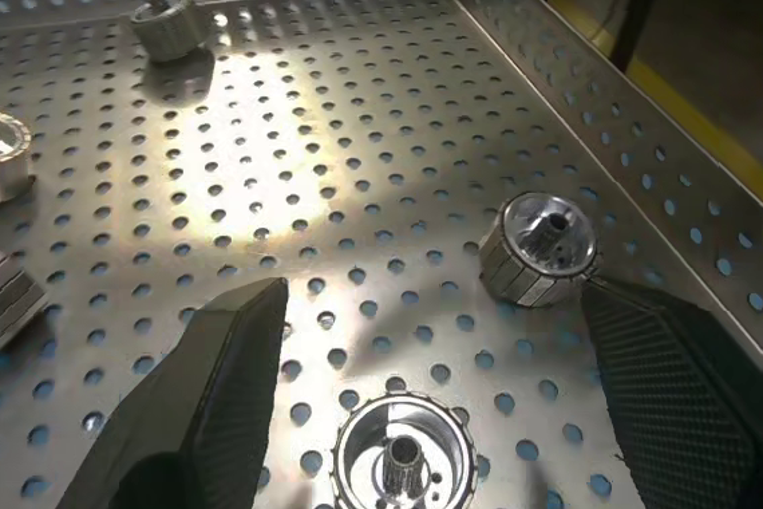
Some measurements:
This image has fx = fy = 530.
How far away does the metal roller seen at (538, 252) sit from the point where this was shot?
6.7 inches.

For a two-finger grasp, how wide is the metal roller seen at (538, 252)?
1.4 inches.

